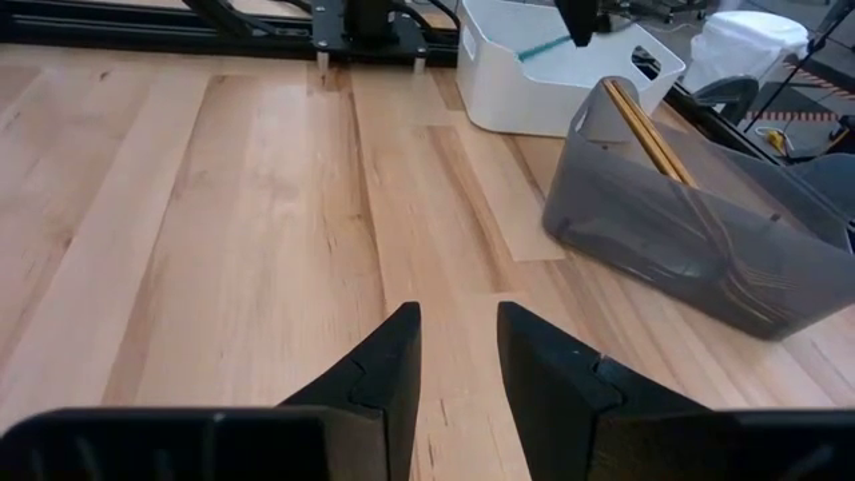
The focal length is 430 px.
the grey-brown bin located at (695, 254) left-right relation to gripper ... right
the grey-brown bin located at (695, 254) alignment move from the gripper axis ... 15.7 cm right / 4.5 cm down
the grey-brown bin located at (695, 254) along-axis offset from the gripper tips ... 15.2 cm
